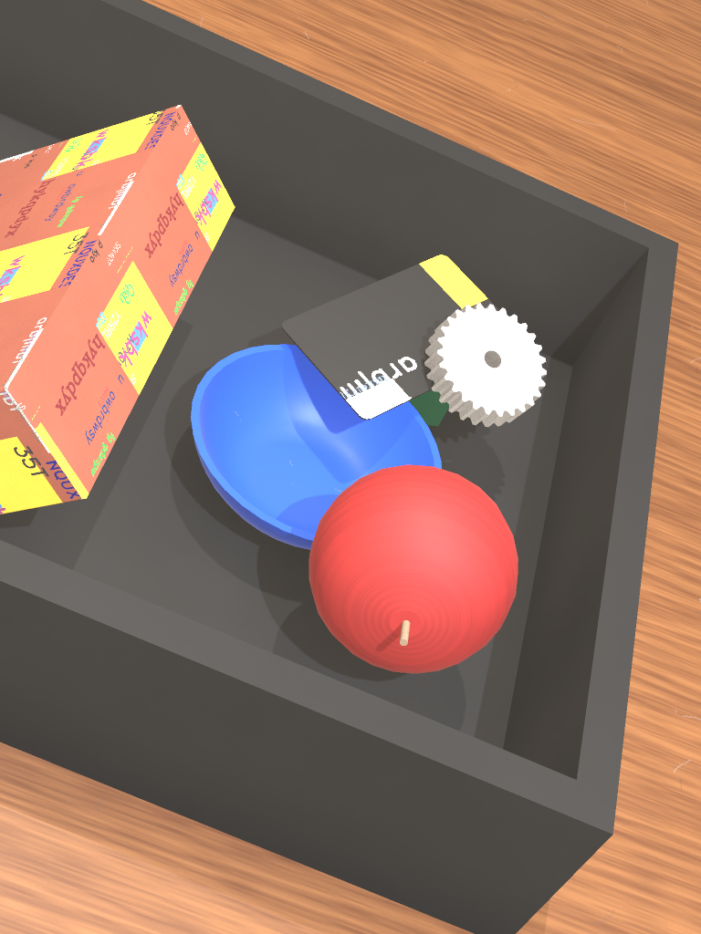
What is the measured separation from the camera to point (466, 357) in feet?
1.857

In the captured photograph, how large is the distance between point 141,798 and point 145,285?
16.7cm

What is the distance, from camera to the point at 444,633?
46.8 cm

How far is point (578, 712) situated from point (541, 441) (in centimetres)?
19.9

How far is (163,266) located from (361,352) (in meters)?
0.093

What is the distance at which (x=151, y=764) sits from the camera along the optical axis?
1.474ft

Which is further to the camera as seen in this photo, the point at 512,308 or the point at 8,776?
the point at 512,308

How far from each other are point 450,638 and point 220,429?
0.451 feet

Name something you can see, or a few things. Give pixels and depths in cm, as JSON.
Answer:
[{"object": "bowl", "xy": [293, 440], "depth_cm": 57.8}]

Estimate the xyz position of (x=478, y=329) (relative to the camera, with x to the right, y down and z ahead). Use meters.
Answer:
(0.049, -0.052, 0.572)

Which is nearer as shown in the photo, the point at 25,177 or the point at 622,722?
the point at 622,722

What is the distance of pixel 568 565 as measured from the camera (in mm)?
538

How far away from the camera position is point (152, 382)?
0.578 meters

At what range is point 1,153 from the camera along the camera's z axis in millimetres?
635

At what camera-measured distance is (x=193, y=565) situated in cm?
52.6

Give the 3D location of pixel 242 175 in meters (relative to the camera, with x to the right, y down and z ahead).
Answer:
(-0.047, -0.126, 0.647)

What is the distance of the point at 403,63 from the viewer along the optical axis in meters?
0.803

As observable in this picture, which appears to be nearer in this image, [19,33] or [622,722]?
[622,722]
